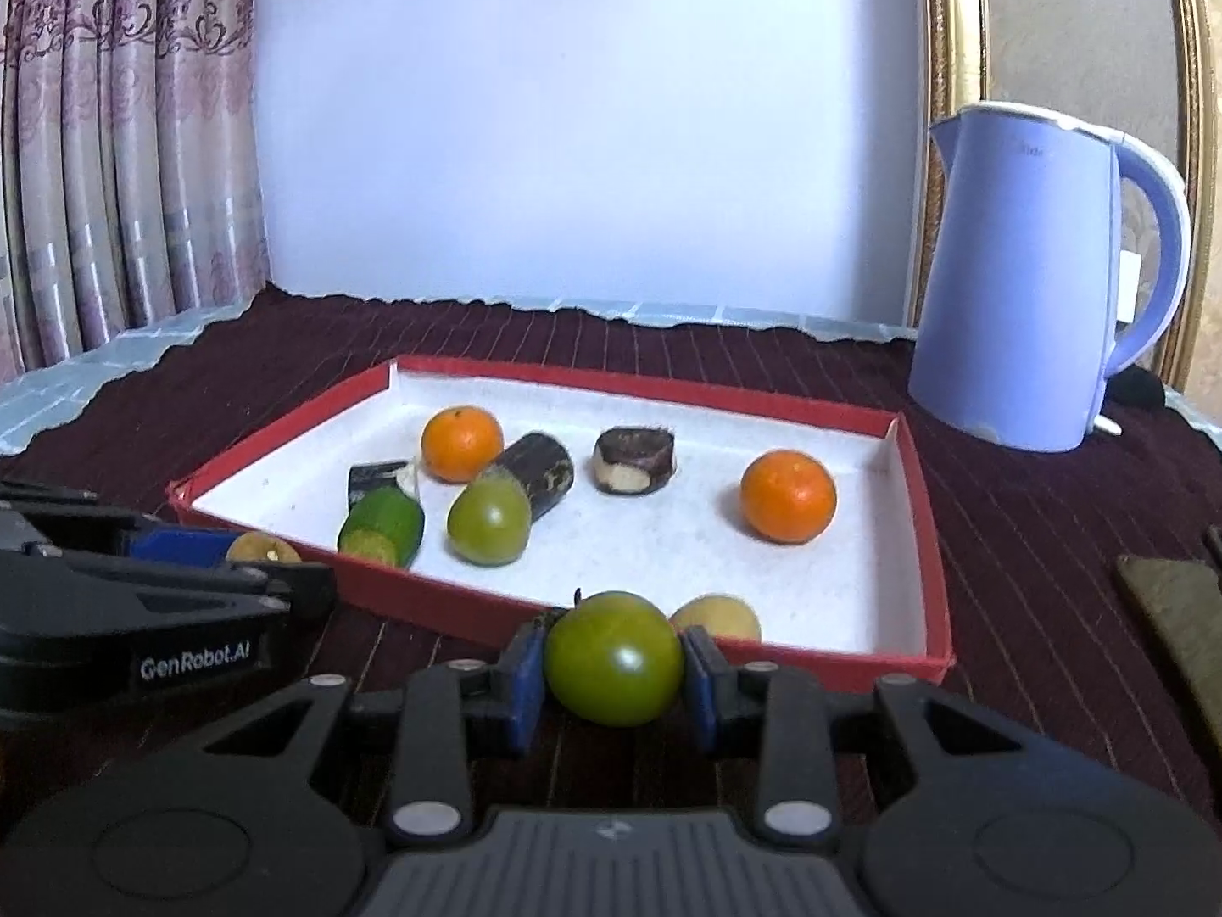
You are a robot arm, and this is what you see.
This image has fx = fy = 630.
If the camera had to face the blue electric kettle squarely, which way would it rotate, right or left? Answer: right
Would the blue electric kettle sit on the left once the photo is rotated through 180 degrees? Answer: yes
